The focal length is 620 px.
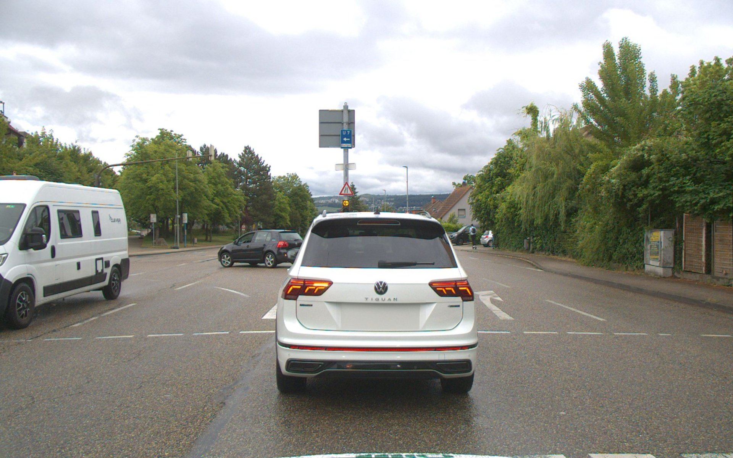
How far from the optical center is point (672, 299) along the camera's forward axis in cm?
1450

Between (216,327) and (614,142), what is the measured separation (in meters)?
17.9

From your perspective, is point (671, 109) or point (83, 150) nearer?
point (671, 109)

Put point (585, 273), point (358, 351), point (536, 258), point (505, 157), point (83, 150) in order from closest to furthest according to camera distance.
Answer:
point (358, 351) < point (585, 273) < point (536, 258) < point (505, 157) < point (83, 150)

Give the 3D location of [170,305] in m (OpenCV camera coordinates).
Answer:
(-4.17, 1.57, 12.74)

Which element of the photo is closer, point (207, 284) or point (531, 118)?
point (207, 284)

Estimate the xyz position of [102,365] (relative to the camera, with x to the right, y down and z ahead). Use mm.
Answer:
(-3025, 1493, 6913)

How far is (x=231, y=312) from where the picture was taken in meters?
11.5

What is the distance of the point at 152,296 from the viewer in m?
14.4

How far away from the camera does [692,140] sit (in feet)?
57.7

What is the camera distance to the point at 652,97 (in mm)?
21582

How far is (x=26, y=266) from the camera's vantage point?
10286mm

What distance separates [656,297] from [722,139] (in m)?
5.79

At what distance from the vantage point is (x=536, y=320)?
10452 mm

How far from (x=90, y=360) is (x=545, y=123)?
29.9 meters

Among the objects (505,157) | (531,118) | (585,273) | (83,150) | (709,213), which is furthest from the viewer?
(83,150)

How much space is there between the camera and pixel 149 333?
30.7 feet

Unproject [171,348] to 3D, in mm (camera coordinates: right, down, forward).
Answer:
(-2604, 1523, 8012)

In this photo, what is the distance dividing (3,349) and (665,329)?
9.72m

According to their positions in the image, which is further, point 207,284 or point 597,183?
point 597,183

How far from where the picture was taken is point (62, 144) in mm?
53015

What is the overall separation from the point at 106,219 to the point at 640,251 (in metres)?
16.5

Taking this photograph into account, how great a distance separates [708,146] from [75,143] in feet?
208
